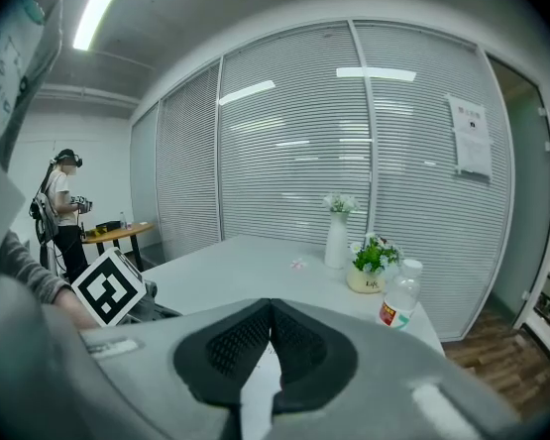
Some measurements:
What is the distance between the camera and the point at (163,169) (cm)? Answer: 147.3
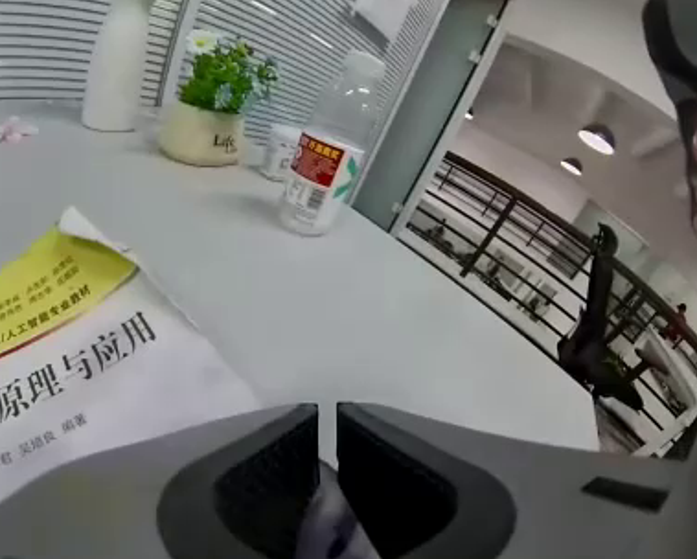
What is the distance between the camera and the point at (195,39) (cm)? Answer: 21.9
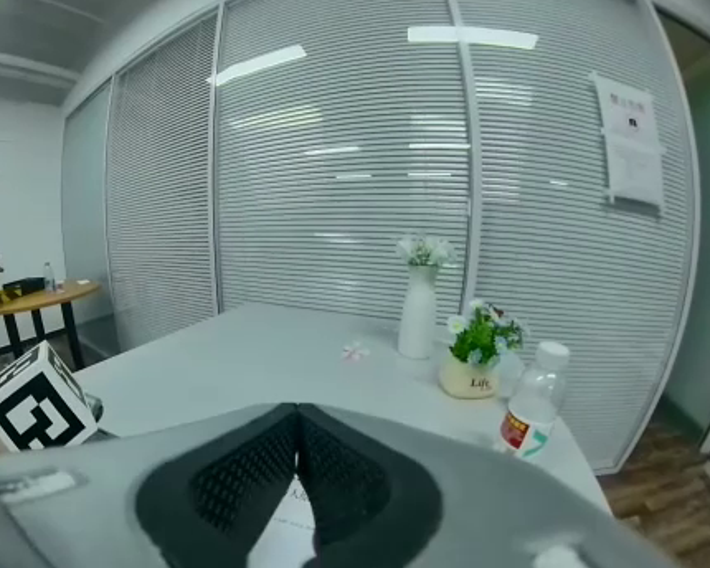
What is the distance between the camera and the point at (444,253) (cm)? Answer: 58.9
